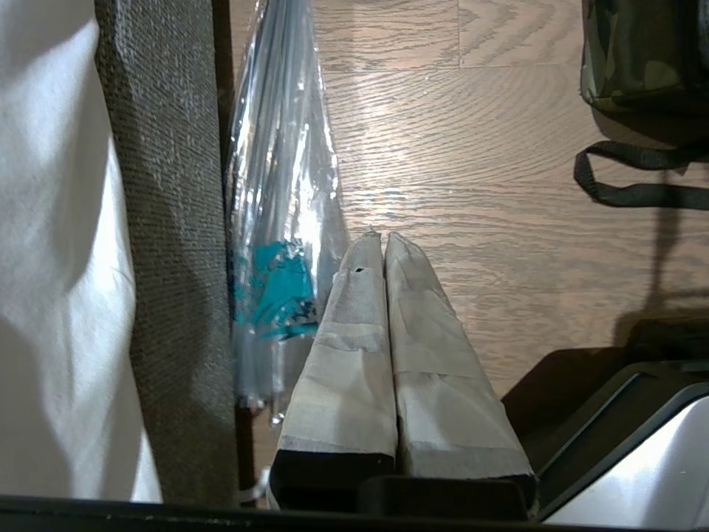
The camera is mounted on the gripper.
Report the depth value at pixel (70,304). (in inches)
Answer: 7.9
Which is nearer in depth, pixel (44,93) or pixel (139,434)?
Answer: pixel (44,93)
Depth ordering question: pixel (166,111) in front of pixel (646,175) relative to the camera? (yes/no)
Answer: Yes.
